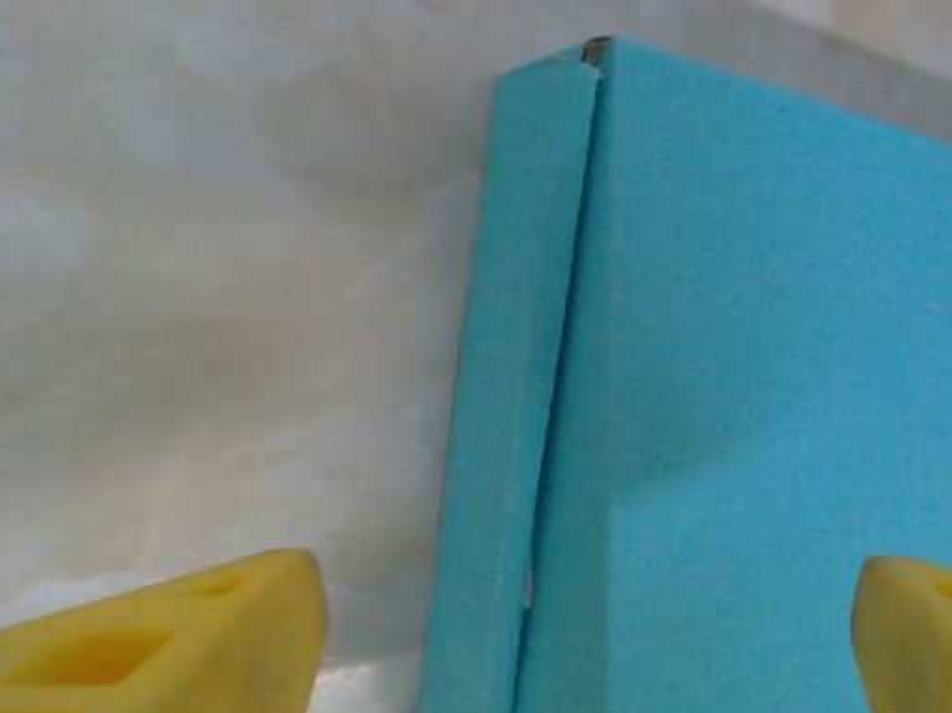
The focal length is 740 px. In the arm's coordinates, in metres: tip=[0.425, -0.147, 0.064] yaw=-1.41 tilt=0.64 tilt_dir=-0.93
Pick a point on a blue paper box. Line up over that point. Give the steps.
Blue paper box: at (840, 393)
Spot straight below the gripper: (516, 531)
Error right in the image ≈ 0.057 m
Error up in the image ≈ 0.015 m
Image right, in the arm's axes = (cos(yaw), sin(yaw)) = (cos(-1.41), sin(-1.41)) = (0.160, -0.987)
Image up, in the arm's axes = (-sin(yaw), cos(yaw)) = (0.987, 0.160)
Move = error right × image right + error up × image up = 0.057 × (0.160, -0.987) + 0.015 × (0.987, 0.160) = (0.024, -0.054) m
Goal = tip + move = (0.425, -0.147) + (0.024, -0.054) = (0.449, -0.201) m
Distance to move = √(0.024² + (-0.054)²) = 0.059 m
Lined up already (within 0.02 m)? 0.059 ≥ 0.02, so no
